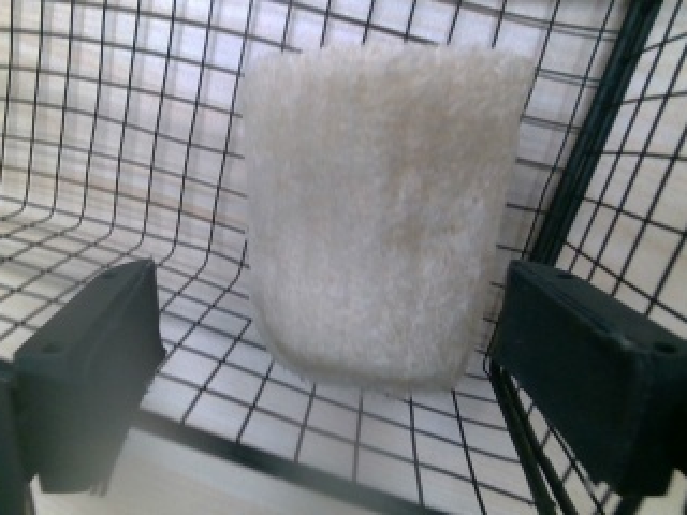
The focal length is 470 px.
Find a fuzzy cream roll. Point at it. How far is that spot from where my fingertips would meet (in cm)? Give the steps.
Where the fingertips would meet: at (323, 293), depth ≈ 11.2 cm
Fuzzy cream roll: at (381, 123), depth ≈ 8.8 cm
Forward = object depth - fingertip depth = 8.8 - 11.2 = -2.4 cm
Right of the fingertips ≈ 0.9 cm
Down from the fingertips ≈ -3.4 cm
Straight-line distance = √(forward² + right² + down²) = √((-2.4)² + 0.9² + (-3.4)²) = 4.3 cm
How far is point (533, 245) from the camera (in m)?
0.148
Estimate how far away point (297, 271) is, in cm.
10.4
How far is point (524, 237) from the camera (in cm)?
14.7
